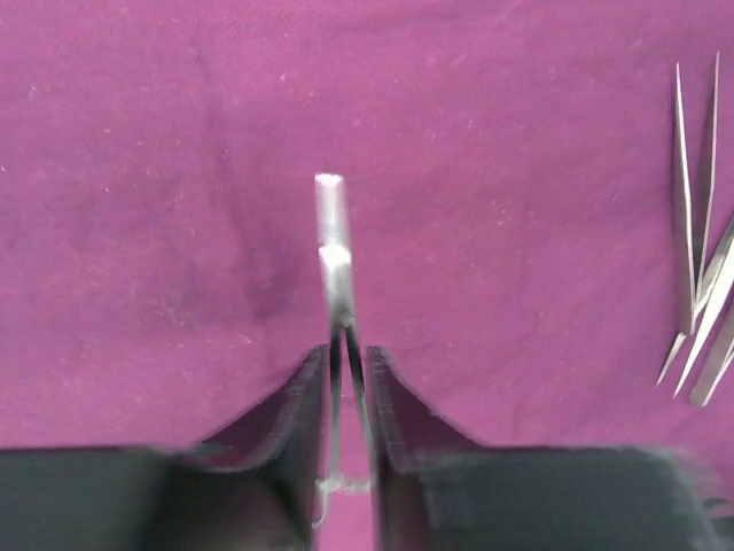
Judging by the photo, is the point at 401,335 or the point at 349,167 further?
the point at 401,335

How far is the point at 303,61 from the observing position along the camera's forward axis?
161 mm

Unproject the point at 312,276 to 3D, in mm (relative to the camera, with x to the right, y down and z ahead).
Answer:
(-27, -1, 193)

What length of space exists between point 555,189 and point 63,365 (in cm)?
22.7

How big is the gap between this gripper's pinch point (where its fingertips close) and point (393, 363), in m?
0.07

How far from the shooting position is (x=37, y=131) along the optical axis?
156 millimetres

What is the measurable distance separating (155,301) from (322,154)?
93 mm

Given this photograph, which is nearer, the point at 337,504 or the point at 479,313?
the point at 479,313

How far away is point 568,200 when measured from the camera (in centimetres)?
19.7

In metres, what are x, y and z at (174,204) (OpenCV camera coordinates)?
(-0.078, -0.029, 0.173)

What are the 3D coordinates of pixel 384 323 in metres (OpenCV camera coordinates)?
(0.005, 0.020, 0.207)

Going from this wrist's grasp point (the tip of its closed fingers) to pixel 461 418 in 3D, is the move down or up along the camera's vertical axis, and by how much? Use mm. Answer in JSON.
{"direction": "down", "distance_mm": 49}

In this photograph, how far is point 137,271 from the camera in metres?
0.18

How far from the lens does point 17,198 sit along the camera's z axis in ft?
0.54

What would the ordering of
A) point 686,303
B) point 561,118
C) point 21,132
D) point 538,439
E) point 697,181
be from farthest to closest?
point 538,439 → point 686,303 → point 697,181 → point 561,118 → point 21,132

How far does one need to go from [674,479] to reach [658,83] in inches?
7.98

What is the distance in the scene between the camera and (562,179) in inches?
7.60

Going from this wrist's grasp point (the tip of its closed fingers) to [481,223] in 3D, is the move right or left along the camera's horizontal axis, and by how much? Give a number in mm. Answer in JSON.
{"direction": "right", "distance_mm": 55}

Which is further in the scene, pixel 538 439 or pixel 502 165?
pixel 538 439

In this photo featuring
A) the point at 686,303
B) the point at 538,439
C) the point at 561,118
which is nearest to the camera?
the point at 561,118

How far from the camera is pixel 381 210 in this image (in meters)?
0.19

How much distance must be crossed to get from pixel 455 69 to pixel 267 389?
0.16 meters

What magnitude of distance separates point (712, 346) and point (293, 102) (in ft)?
0.83

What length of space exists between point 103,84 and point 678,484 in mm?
188

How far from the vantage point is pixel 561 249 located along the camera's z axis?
8.13 inches

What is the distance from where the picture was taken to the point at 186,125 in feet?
0.54

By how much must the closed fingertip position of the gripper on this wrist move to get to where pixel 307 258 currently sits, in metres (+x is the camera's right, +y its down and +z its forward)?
(-0.020, -0.033, 0.042)
